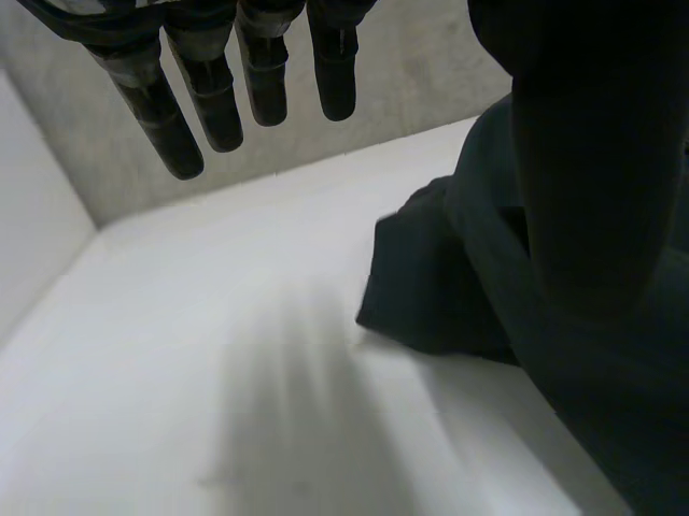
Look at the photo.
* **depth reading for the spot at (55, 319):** 0.47 m.
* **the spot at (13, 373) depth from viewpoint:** 0.40 m.
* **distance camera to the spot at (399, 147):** 0.70 m.
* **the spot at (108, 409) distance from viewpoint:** 0.33 m.
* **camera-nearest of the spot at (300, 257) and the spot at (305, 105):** The spot at (300, 257).
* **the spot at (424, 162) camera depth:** 0.61 m.
